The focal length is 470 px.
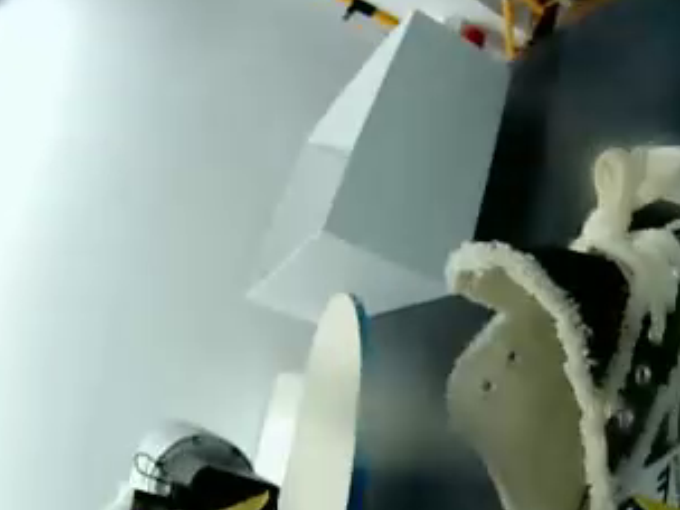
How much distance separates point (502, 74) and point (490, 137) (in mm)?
95

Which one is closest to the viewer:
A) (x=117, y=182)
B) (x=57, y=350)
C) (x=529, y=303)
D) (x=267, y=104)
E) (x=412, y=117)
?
(x=529, y=303)

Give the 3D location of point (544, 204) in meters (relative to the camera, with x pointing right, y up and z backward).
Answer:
(0.161, 0.045, -0.355)

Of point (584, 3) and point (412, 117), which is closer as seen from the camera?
point (412, 117)

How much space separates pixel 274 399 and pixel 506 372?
1350 mm

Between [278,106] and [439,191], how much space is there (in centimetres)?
140.5

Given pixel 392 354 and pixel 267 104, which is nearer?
pixel 392 354

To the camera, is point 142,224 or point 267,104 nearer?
point 142,224

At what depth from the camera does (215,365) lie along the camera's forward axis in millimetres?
1467

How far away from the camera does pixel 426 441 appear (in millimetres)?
374

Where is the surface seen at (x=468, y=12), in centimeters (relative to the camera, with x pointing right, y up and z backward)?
(52.9, 118.1, -199.8)

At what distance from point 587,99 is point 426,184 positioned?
0.166 m

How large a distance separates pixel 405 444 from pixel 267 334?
1.193m

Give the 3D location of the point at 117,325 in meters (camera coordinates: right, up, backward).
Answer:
(-0.720, -0.187, -1.388)

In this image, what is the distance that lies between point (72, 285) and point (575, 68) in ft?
4.859

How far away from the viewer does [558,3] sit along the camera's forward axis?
1.887m

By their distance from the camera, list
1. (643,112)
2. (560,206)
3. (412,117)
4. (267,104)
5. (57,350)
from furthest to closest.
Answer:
(267,104), (57,350), (412,117), (560,206), (643,112)

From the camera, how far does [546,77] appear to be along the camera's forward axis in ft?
1.416

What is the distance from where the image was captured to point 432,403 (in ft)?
1.279

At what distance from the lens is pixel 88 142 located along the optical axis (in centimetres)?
147.2

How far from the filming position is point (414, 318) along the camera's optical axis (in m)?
0.481

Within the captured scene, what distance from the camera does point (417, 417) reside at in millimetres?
402

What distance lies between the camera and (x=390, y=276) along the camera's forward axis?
0.441m
